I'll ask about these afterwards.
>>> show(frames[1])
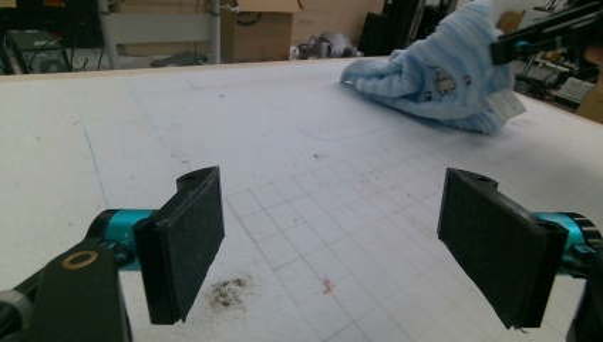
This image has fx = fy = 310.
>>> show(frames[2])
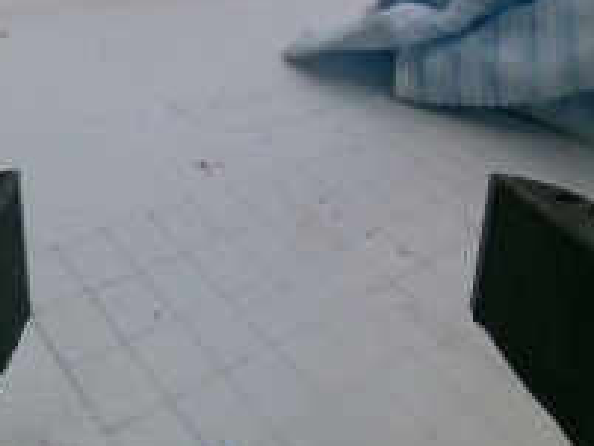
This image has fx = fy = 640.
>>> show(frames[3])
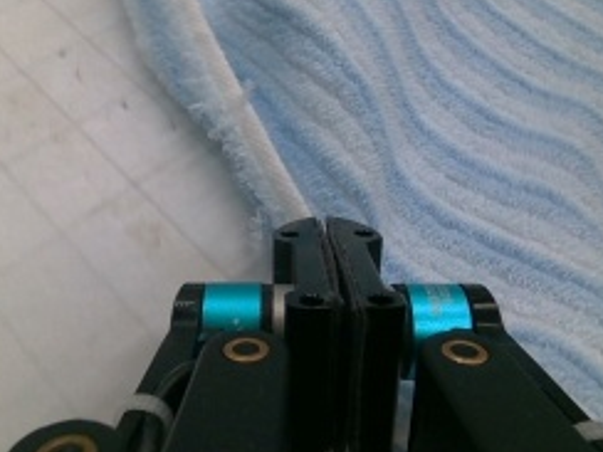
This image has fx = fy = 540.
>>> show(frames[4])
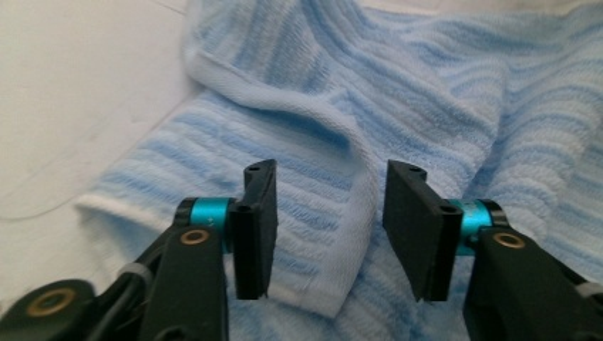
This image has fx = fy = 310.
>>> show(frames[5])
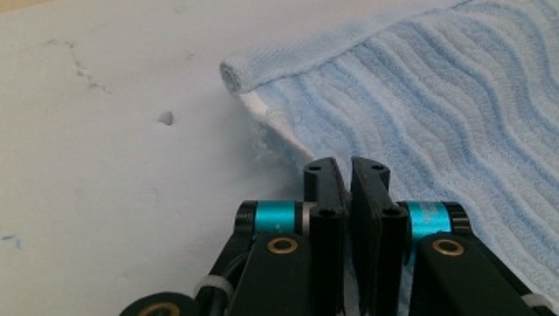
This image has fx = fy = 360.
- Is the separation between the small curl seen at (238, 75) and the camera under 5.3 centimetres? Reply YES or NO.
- NO
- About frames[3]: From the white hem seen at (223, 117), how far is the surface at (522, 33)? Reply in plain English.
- Straight-line distance, the white hem seen at (223, 117) to the surface at (522, 33): 10.9 centimetres.
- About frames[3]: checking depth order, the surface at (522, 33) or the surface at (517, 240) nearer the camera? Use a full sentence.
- Of the surface at (522, 33) and the surface at (517, 240), the shallower in depth is the surface at (517, 240).
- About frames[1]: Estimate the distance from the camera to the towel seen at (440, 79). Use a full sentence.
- In camera coordinates, the towel seen at (440, 79) has a depth of 36.7 centimetres.
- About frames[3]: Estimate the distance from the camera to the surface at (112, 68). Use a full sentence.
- The surface at (112, 68) has a depth from the camera of 14.3 centimetres.
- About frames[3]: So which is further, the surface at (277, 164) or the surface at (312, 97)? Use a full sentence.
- Between the surface at (277, 164) and the surface at (312, 97), the more distant from the lens is the surface at (312, 97).
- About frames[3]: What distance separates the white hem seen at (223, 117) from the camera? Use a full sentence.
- The depth of the white hem seen at (223, 117) is 12.6 centimetres.
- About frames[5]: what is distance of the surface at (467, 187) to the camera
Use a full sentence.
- The distance between the lens and the surface at (467, 187) is 10.3 centimetres.
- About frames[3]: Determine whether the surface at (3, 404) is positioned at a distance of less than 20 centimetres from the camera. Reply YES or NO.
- YES
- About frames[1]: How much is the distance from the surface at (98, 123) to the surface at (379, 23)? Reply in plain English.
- Straight-line distance, the surface at (98, 123) to the surface at (379, 23): 290.1 centimetres.
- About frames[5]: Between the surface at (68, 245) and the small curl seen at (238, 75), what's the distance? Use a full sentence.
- Measured point to point, the surface at (68, 245) and the small curl seen at (238, 75) are 7.6 centimetres apart.
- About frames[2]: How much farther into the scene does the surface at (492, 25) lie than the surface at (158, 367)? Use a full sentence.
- Measured from the camera, the surface at (492, 25) sits behind the surface at (158, 367) by 18.1 centimetres.
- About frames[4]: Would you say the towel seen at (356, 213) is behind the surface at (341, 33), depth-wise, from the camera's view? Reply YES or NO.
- NO
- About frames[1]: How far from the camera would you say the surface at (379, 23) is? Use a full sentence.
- Looking through the camera, the surface at (379, 23) is about 274.0 centimetres away.
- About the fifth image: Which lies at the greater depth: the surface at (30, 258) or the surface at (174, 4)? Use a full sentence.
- Of the surface at (30, 258) and the surface at (174, 4), the camera is farther from the surface at (174, 4).
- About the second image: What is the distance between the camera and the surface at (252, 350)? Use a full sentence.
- Relative to the camera, the surface at (252, 350) sits at a depth of 20.2 centimetres.
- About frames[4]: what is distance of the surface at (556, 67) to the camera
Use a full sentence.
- From the lens, the surface at (556, 67) is about 17.5 centimetres away.
